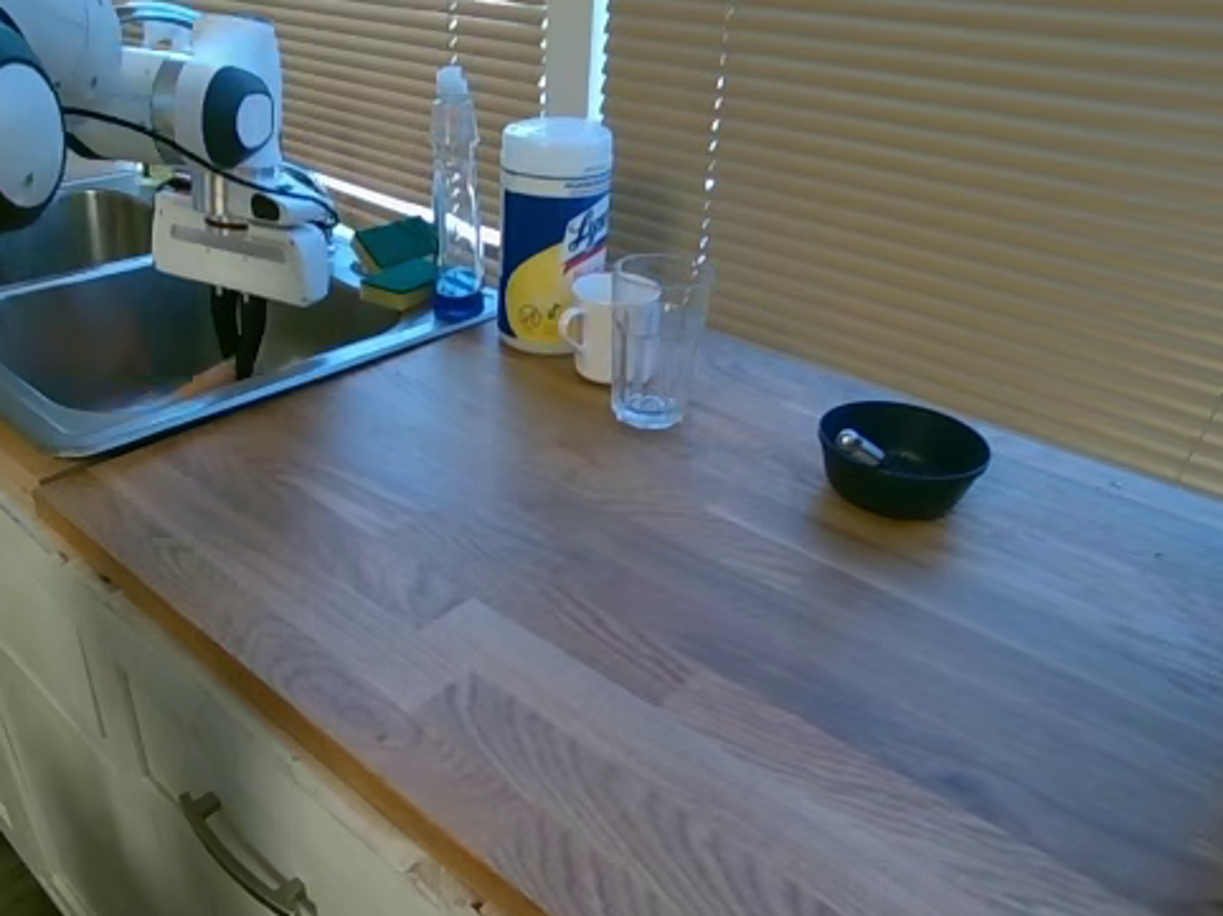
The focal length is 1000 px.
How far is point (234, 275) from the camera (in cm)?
99.8
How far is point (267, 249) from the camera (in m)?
0.971
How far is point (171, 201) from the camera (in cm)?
100.3
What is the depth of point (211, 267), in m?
1.008
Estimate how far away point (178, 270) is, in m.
1.031
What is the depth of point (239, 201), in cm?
93.7
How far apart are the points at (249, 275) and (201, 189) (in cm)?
9.2
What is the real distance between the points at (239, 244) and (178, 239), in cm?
7.7
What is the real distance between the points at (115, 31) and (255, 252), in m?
0.351
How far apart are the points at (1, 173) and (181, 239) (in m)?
0.555
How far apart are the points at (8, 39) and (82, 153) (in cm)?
41.9
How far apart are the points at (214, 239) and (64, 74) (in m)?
0.395
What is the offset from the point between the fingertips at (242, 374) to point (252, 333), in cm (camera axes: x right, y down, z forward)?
1.8, -3.8, -3.1
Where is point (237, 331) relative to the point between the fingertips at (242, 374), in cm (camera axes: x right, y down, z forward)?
0.3, -4.0, -3.4
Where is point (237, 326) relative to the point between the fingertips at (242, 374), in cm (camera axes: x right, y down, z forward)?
0.3, -4.5, -3.7
